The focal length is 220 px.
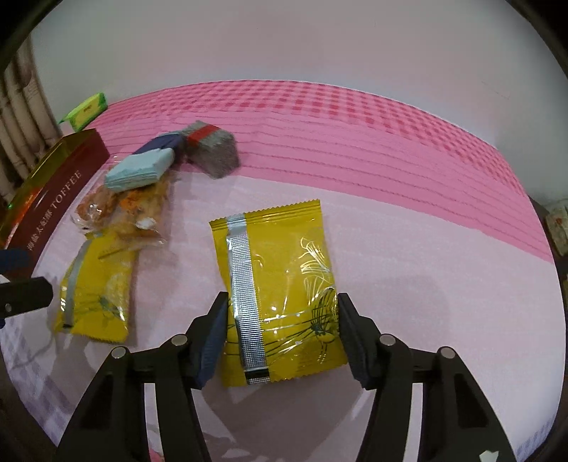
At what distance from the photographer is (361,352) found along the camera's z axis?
0.228 ft

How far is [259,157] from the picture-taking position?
0.646ft

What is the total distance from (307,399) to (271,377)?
1.05 inches

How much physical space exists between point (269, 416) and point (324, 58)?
18.66 inches

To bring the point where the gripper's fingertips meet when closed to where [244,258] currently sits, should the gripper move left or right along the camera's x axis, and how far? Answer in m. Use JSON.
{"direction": "left", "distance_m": 0.021}

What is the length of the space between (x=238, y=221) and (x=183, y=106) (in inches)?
11.80

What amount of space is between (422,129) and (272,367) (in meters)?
0.359

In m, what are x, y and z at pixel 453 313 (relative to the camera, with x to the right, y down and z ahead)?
(0.124, 0.052, 0.116)

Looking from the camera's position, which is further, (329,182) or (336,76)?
(336,76)

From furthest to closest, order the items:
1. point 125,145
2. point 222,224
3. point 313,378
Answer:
point 125,145
point 222,224
point 313,378

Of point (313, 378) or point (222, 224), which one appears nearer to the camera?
point (313, 378)

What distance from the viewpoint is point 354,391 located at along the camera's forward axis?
0.096 metres

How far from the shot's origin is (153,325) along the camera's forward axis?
114 mm

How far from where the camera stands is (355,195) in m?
0.172

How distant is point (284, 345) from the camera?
0.316 ft

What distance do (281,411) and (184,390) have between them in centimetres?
6.8

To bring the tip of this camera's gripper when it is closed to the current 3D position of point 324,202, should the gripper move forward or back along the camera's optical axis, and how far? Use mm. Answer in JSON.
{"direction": "forward", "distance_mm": 38}

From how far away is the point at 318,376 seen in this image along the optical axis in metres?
0.102

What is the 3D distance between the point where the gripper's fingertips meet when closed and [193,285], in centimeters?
5.9

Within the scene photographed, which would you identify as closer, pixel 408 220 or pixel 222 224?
pixel 222 224

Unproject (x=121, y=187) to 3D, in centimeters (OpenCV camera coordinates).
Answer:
(-12.8, -4.3, 13.6)

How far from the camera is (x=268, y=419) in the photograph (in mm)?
89

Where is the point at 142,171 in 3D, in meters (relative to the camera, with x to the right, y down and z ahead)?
(-0.104, -0.052, 0.132)

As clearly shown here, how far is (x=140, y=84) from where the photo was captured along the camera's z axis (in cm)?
35.8

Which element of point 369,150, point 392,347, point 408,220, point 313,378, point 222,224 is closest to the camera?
point 392,347

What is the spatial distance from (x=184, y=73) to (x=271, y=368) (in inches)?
21.40

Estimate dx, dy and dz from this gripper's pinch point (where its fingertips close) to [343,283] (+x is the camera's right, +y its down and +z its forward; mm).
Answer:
(37, -11, 3)
